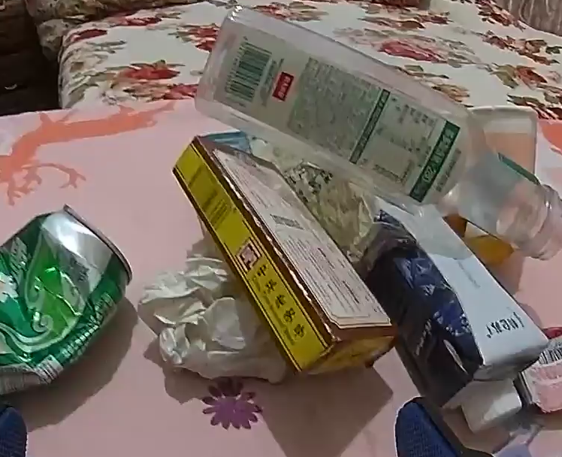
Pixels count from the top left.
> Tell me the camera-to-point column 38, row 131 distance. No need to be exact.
417 mm
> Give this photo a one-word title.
Trash
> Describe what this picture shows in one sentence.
A pile of discarded packaging, including a clear plastic bottle, boxes and crumpled white tissue, sits on a pink surface beside a crushed green can, with floral fabric behind.
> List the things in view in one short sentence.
There is a clear plastic bottle, a crushed green can, a yellow and brown box, a blue and white carton, crumpled white tissue and floral fabric.
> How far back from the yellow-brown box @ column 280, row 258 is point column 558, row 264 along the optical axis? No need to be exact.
136 mm
